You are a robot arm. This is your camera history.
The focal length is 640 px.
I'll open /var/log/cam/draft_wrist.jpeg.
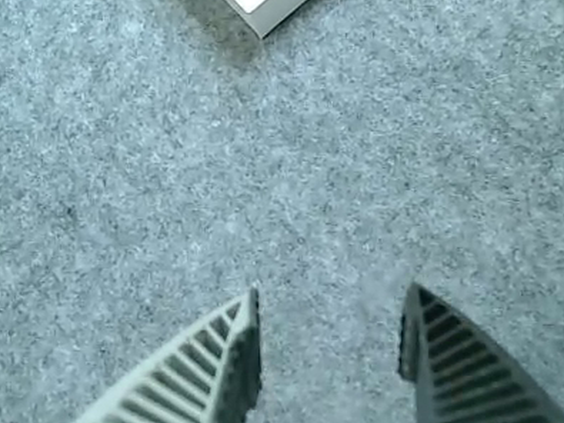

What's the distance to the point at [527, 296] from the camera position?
approx. 8.6 in
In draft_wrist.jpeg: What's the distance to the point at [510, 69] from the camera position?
approx. 9.2 in
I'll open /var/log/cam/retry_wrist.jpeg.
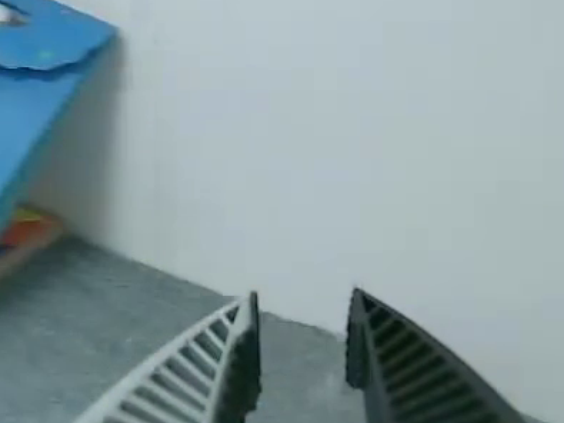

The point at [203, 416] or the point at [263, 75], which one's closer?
the point at [203, 416]
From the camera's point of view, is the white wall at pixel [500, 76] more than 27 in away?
no
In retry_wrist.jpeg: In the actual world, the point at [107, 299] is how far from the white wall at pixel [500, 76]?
approx. 13.1 in
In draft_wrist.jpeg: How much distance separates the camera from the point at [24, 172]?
approx. 10.5 in
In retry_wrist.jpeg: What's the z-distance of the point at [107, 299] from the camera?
approx. 20.1 in
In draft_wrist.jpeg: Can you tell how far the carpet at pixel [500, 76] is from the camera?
approx. 9.2 in
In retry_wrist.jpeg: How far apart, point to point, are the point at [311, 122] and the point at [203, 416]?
approx. 15.0 in
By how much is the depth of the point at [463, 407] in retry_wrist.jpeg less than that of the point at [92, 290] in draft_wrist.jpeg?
6.1 in
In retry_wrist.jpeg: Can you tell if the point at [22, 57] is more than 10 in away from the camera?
yes
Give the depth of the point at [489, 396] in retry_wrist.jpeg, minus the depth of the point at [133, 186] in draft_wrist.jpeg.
-6.3 in
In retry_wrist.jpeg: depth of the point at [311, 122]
approx. 18.3 in
